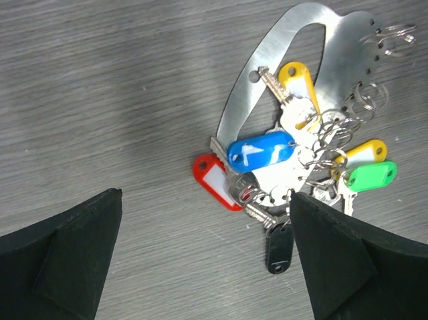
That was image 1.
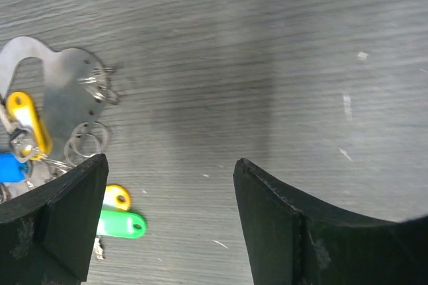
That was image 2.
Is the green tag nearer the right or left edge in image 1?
right
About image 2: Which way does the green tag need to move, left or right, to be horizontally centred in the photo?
right
